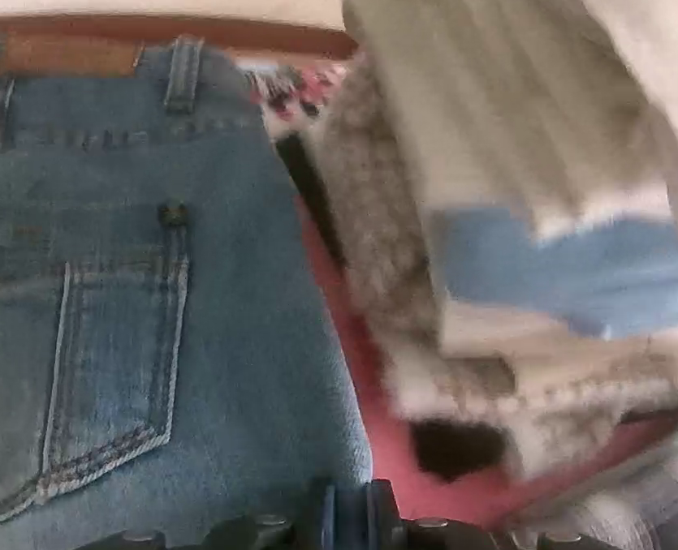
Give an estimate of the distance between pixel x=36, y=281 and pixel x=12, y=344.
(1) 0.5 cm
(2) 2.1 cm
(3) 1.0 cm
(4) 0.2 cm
(2)
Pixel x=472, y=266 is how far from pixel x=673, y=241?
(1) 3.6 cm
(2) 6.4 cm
(2)
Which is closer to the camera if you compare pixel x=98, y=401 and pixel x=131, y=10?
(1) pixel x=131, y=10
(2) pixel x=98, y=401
(2)
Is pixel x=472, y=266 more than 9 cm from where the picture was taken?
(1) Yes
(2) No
(1)
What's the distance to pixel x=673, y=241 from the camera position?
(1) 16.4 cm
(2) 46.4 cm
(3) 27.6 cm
(1)
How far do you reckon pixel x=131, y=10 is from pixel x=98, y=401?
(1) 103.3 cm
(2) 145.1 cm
(1)
